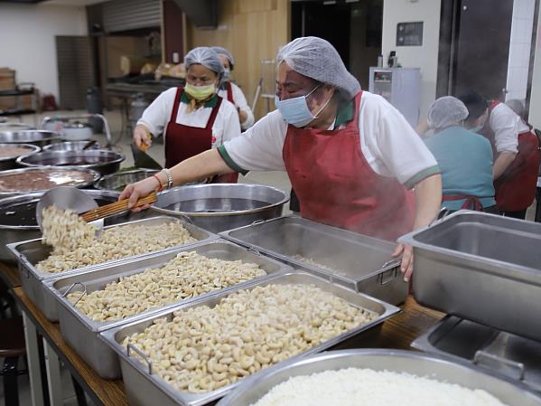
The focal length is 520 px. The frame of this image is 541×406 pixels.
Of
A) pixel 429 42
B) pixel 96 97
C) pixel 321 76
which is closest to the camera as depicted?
pixel 321 76

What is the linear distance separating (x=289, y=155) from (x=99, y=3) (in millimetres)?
15226

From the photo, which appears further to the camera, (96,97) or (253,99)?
(96,97)

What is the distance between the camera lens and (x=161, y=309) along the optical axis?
1.35 m

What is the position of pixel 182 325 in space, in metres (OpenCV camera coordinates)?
(-0.21, 0.30, 1.28)

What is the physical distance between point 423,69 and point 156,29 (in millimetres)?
10233

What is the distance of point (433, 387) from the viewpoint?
3.36ft

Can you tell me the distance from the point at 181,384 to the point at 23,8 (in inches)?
699

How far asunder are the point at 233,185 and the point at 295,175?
44cm

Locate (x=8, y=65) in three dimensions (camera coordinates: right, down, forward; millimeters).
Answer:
(-7998, -4194, 16123)

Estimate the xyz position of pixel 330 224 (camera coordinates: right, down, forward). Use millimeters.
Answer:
(224, 82, 1957)

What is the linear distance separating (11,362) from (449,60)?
4.79 m

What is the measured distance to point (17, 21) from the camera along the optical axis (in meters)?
16.0

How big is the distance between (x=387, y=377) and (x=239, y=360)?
12.3 inches

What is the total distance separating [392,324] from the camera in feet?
4.76

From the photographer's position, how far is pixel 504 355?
1165 mm

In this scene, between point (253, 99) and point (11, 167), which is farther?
point (253, 99)

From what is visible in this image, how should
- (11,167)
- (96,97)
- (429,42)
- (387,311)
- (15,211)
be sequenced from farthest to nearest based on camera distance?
(96,97)
(429,42)
(11,167)
(15,211)
(387,311)

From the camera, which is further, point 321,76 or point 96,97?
point 96,97

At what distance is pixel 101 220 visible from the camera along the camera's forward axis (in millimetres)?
2074

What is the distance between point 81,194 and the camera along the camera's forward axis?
2.21m

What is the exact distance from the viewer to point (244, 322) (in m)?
1.28

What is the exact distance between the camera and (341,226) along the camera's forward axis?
2026 mm
